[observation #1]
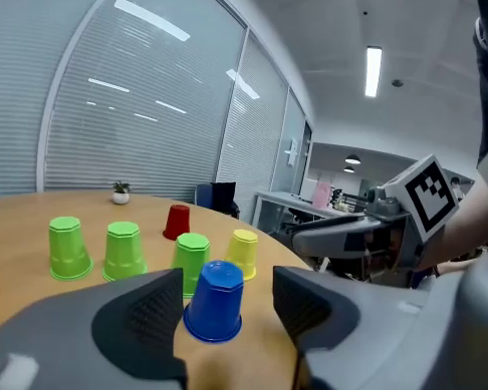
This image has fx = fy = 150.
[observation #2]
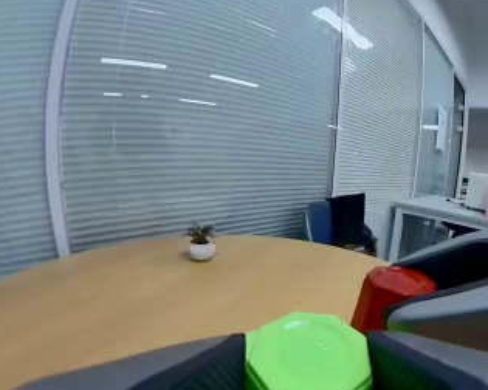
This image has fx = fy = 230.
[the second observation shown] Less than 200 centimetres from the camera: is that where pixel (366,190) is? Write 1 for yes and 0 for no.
1

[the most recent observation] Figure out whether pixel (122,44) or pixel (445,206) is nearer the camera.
pixel (122,44)

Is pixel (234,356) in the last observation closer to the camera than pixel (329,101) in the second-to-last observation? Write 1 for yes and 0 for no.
1

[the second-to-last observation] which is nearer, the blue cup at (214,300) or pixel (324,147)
blue cup at (214,300)

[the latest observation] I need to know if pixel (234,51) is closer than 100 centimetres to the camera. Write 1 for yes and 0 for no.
1

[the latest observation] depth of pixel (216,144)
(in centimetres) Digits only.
82

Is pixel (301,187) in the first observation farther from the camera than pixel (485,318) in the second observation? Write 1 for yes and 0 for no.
1

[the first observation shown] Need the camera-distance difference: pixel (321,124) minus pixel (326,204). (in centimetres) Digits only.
219

